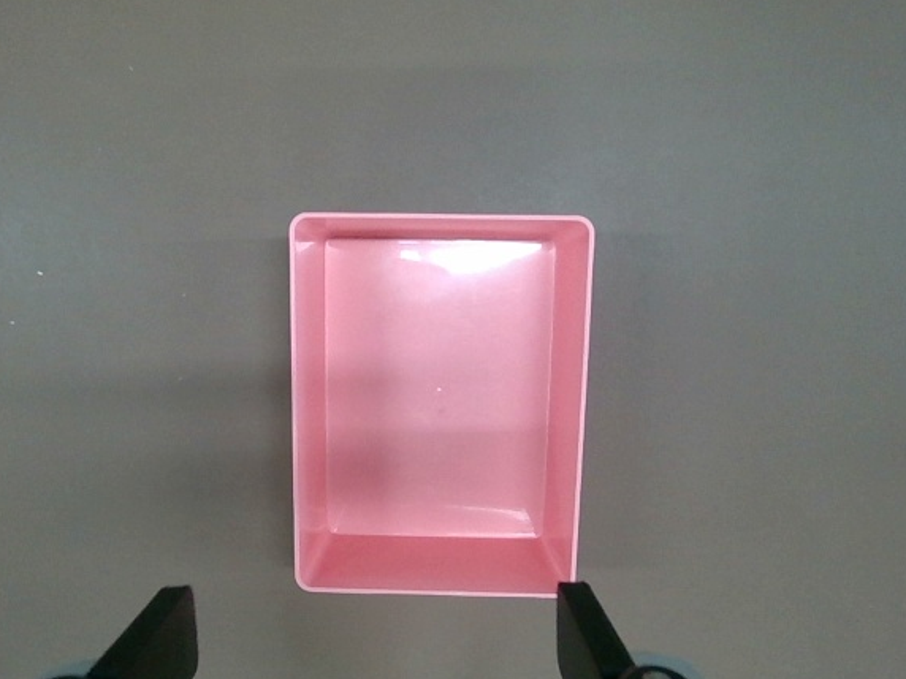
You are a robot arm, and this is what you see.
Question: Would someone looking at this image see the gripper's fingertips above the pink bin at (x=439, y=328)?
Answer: No

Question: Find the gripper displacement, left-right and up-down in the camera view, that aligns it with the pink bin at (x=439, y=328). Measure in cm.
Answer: Right: 3.6 cm, up: 5.1 cm

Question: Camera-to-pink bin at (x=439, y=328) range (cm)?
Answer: Around 59.4 cm

